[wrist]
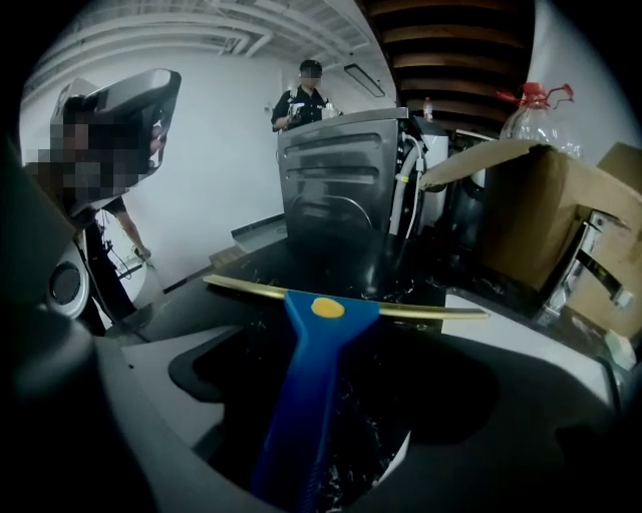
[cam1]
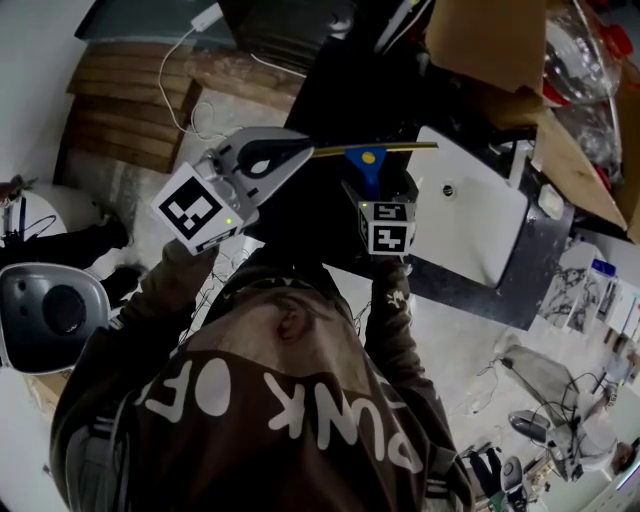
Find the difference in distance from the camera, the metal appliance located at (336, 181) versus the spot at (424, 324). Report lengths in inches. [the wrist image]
about 13.7 inches
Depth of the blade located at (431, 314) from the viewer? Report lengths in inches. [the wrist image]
about 4.9 inches
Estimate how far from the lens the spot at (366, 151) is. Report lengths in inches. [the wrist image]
about 14.5 inches
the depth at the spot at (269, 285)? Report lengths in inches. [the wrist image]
about 6.5 inches
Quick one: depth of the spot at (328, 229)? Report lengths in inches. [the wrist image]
about 13.2 inches
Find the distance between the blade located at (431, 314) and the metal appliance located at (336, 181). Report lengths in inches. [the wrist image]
about 18.4 inches
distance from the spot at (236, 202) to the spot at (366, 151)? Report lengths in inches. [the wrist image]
about 66.7 inches
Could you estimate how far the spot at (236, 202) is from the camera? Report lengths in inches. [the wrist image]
about 62.5 inches
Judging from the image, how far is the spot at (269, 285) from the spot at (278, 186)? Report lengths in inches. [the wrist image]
about 82.7 inches
